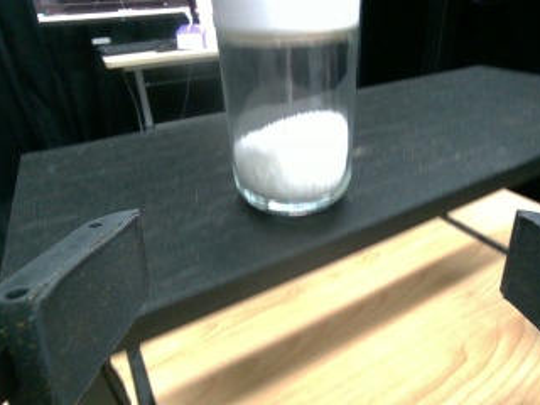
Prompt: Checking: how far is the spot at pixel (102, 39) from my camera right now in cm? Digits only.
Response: 159.1

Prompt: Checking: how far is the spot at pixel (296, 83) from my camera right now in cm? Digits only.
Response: 13.9

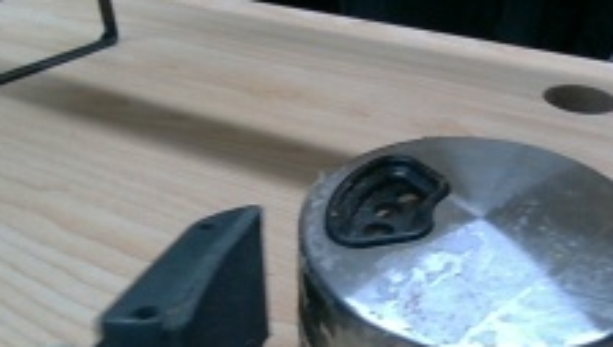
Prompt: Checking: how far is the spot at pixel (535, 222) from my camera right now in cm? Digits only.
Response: 7.0

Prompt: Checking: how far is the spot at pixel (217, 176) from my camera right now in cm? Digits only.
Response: 31.8

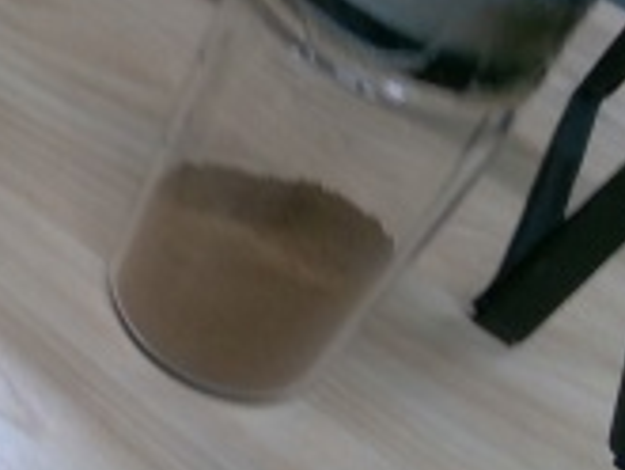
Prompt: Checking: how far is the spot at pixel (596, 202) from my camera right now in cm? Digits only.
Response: 21.2

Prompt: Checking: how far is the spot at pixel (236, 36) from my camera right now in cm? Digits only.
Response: 14.5

